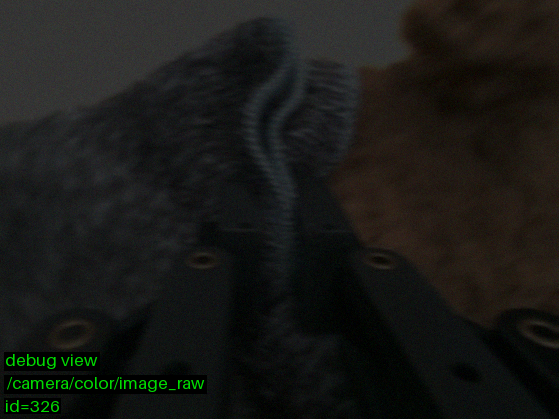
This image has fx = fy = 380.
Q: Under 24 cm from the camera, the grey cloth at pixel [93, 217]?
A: yes
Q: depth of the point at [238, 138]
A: 10.7 cm
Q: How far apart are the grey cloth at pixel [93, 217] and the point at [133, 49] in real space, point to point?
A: 20.4 cm
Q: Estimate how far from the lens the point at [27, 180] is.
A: 11.8 cm
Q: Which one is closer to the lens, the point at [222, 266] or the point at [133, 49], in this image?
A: the point at [222, 266]
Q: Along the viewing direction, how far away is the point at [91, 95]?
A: 24.5 cm
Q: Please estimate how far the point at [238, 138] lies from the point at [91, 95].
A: 19.0 cm
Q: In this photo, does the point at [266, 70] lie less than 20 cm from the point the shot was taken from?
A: yes
